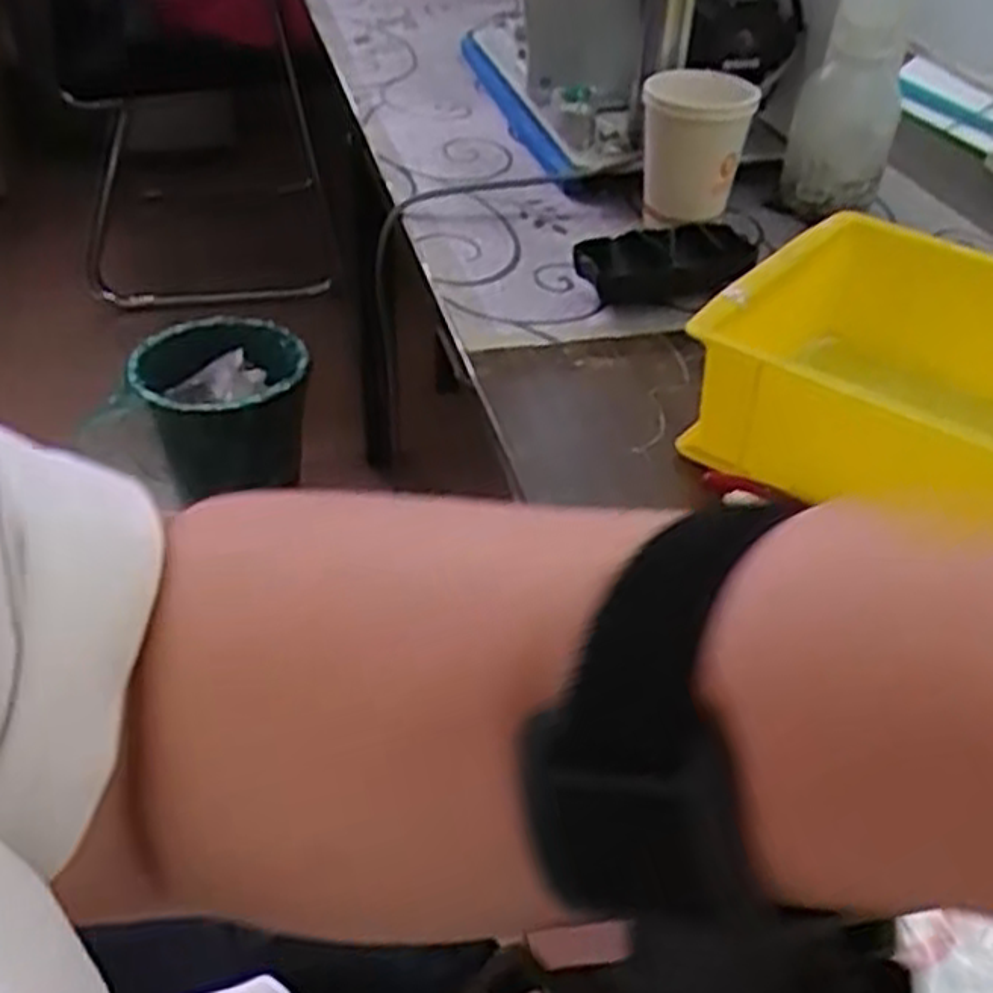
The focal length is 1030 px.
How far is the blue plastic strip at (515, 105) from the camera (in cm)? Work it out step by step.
Opposite edges: (460, 42), (563, 176)
Real size ≈ 14.6 cm
Size in the image = √((563 − 460)² + (176 − 42)²) = 169 px
Distance from the camera = focal length × real size ÷ size in the image = 1030 × 14.6 ÷ 169 = 89.0 cm
